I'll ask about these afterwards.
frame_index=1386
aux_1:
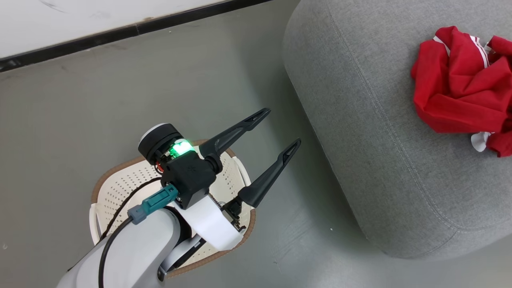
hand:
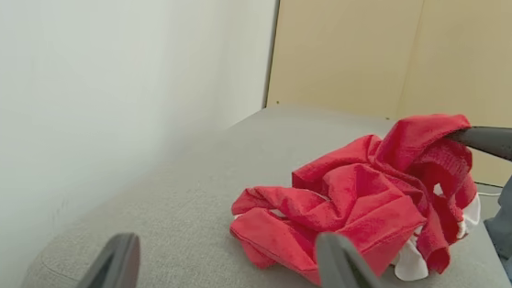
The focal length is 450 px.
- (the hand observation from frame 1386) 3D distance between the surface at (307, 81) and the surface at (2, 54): 146.8 centimeters
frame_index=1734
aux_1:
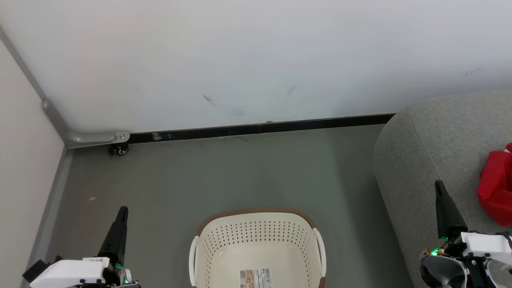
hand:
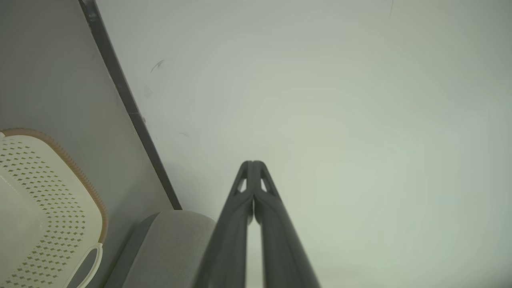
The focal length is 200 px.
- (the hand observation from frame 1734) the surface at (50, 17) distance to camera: 41.6 centimeters
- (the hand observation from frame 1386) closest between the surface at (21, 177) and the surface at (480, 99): The surface at (21, 177)
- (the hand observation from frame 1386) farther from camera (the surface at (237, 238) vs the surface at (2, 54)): The surface at (2, 54)
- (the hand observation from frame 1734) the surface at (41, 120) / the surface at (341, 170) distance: 76.3 centimeters
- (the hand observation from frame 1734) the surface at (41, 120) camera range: 37.6 centimeters
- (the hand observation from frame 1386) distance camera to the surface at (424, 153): 46.5 centimeters
